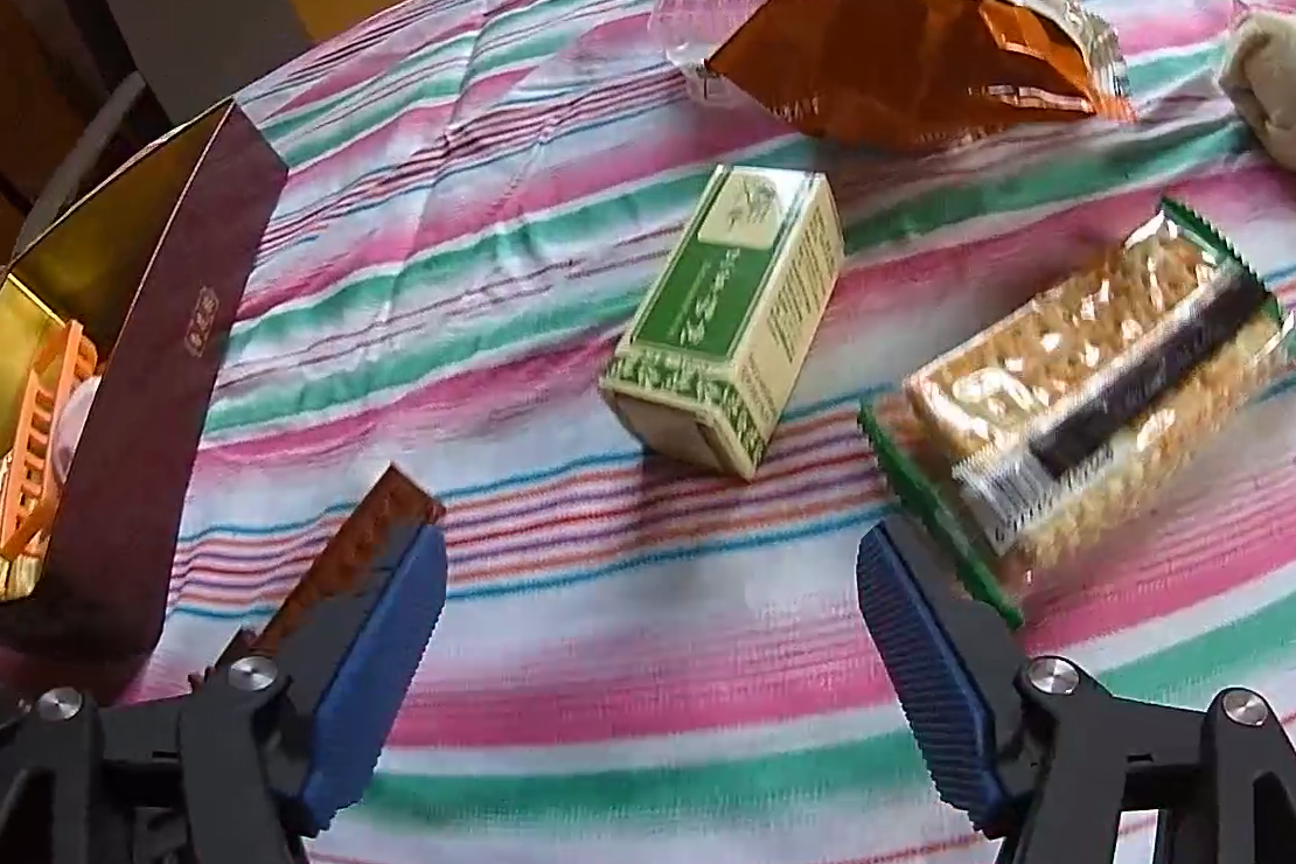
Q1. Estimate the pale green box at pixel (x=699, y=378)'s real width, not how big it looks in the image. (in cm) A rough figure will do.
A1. Best guess: 4 centimetres.

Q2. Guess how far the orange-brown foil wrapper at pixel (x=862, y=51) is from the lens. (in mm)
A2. About 177 millimetres from the camera.

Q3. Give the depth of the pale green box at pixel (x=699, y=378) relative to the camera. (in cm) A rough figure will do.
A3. The camera is 15 centimetres from the pale green box at pixel (x=699, y=378).

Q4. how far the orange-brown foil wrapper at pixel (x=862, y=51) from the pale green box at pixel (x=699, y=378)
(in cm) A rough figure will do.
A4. About 10 centimetres.

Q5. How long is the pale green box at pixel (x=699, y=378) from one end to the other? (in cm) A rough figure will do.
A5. Estimated 8 centimetres.

